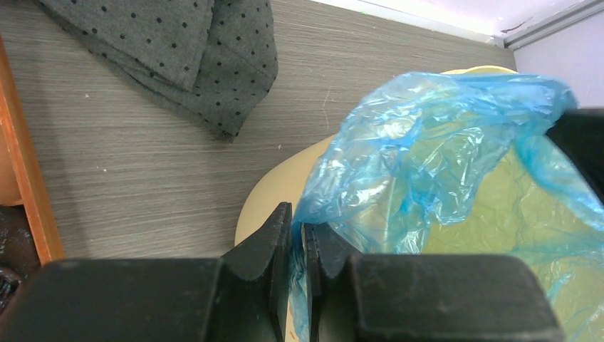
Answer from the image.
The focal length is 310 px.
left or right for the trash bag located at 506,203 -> right
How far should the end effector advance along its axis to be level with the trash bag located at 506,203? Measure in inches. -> roughly 1.5 inches
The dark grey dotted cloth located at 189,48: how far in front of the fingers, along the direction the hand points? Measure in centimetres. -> roughly 18.6 centimetres
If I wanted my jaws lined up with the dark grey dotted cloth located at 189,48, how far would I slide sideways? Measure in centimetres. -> 10.0 centimetres left
